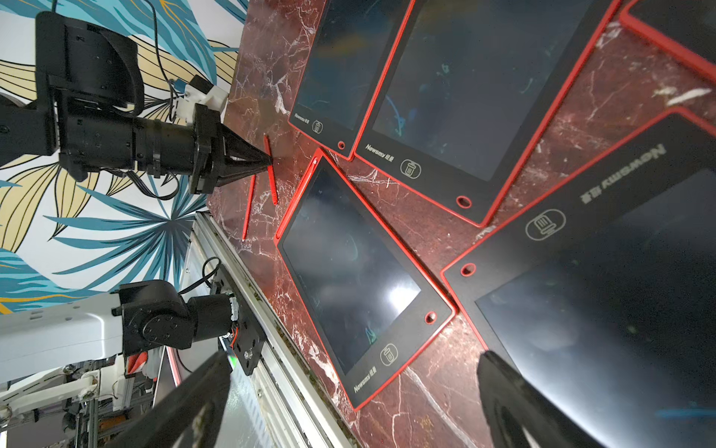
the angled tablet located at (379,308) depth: 9.0 in
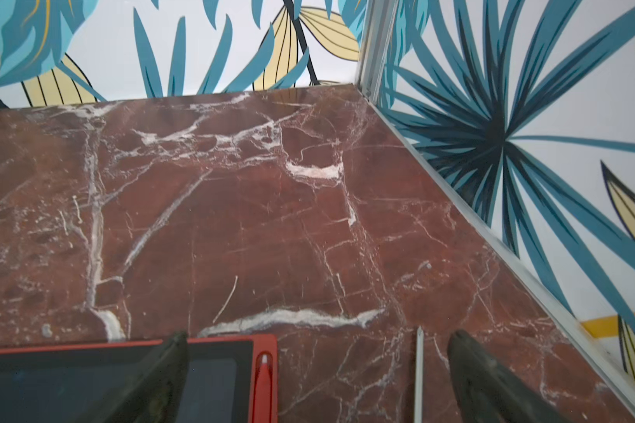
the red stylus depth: 6.1 in
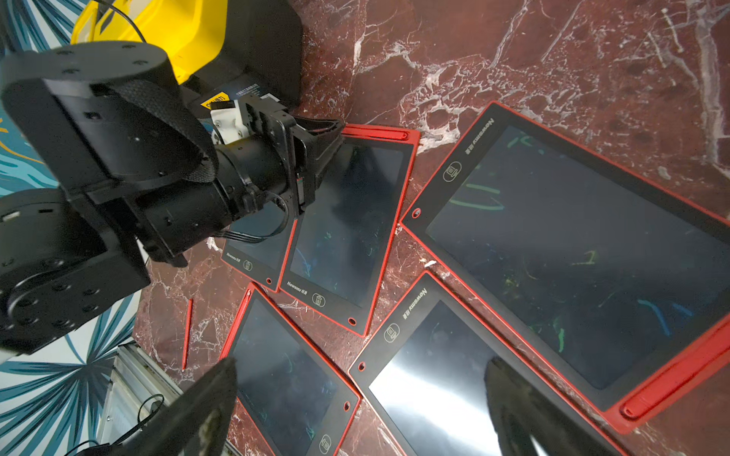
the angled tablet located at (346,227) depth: 12.4 in
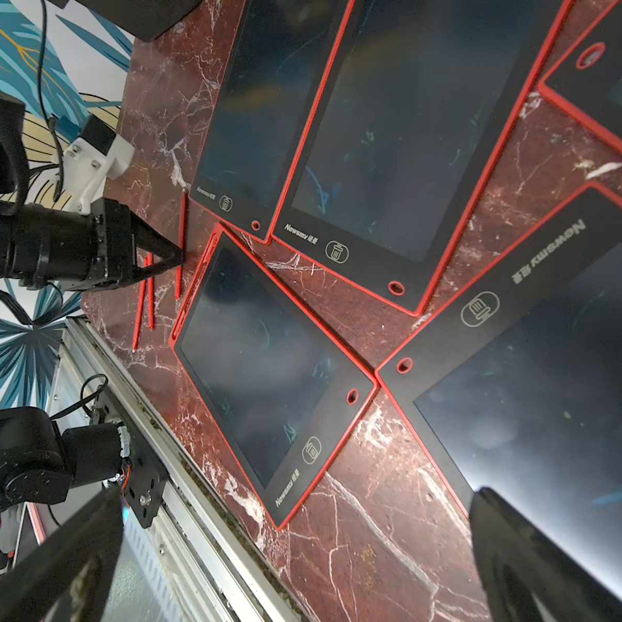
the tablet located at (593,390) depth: 6.1 in
